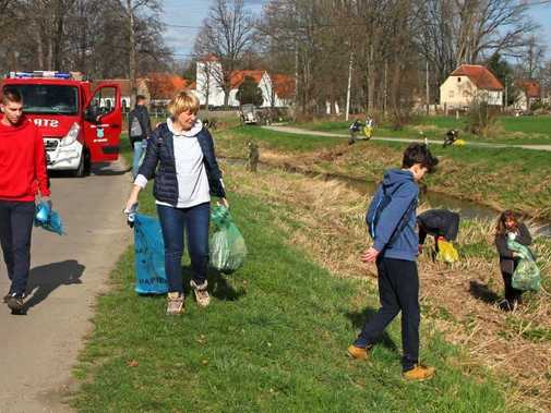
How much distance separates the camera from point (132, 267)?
877 cm

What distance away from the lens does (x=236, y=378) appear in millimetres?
5298

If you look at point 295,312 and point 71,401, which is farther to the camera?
point 295,312

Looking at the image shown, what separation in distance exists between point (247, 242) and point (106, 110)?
1080 cm

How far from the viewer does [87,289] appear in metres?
7.87

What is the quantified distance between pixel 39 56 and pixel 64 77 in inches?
1109

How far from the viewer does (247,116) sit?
220 feet

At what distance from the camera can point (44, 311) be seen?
23.0 feet

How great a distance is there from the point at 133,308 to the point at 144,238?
655mm

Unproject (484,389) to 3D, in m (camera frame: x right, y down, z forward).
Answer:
(1.65, 1.44, 6.31)

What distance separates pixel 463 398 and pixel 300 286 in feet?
10.0

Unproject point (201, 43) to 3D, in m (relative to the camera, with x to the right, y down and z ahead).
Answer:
(-7.40, -16.32, 79.96)

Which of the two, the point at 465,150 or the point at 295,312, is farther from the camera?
the point at 465,150

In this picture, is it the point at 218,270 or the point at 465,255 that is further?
the point at 465,255

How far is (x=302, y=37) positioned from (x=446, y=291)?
55.5 metres

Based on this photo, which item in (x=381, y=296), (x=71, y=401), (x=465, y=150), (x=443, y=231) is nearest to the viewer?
(x=71, y=401)

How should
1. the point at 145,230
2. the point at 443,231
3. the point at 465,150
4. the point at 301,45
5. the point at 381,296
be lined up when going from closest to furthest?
the point at 381,296, the point at 145,230, the point at 443,231, the point at 465,150, the point at 301,45

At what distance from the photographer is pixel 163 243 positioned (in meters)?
7.16

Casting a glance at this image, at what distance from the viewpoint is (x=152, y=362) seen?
5530mm

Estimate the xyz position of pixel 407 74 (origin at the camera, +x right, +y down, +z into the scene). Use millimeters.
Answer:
(10223, -10222, 62028)

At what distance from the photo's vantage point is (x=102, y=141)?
20.1 metres

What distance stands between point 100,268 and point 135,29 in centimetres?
4337

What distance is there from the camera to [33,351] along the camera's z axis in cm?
583
